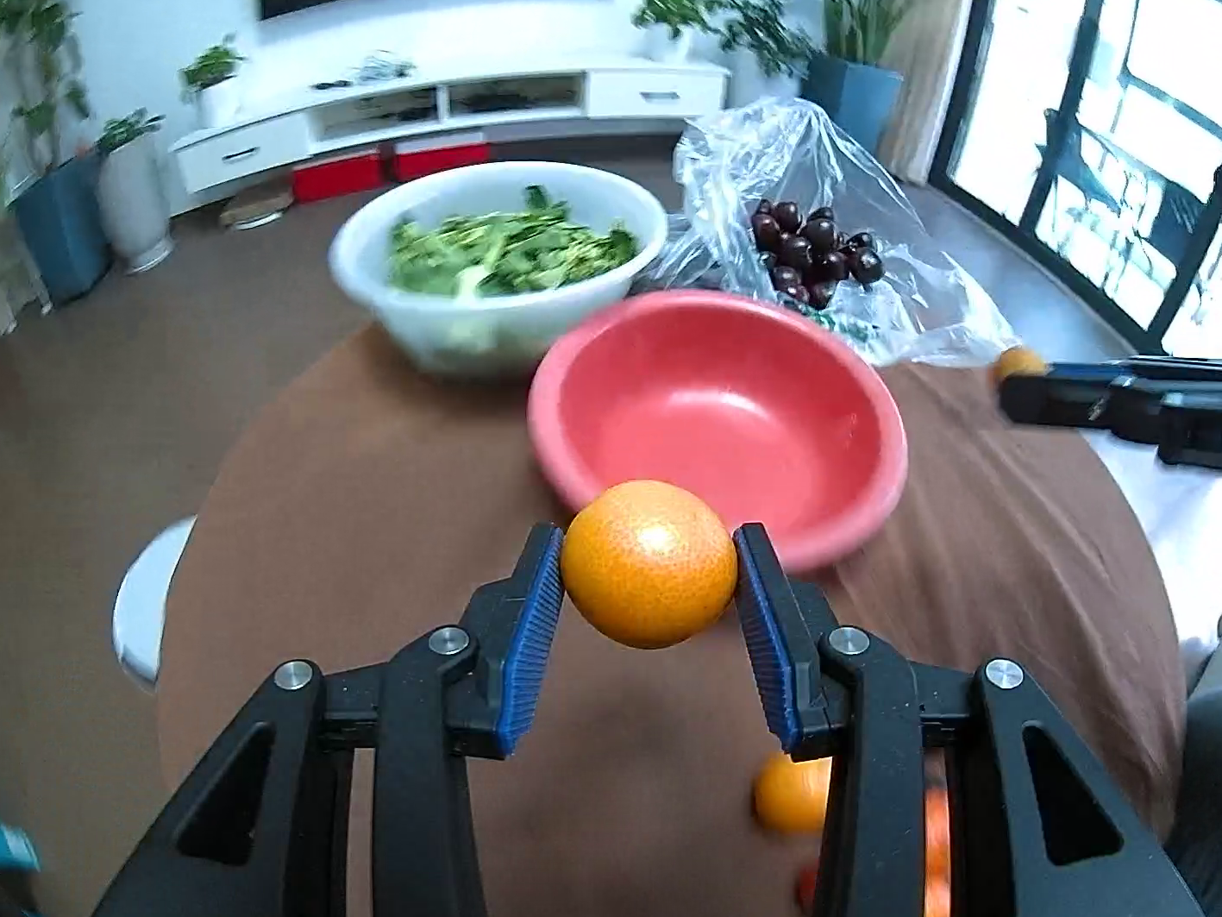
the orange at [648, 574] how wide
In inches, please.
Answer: Maybe 1.4 in.
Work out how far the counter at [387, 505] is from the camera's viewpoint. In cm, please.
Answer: Approximately 26.8 cm.
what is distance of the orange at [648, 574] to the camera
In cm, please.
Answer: It's about 10.0 cm away.
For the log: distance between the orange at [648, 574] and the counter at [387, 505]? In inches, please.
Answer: It's about 8.8 in.
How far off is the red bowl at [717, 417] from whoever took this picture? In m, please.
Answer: The red bowl at [717, 417] sits about 0.334 m away.
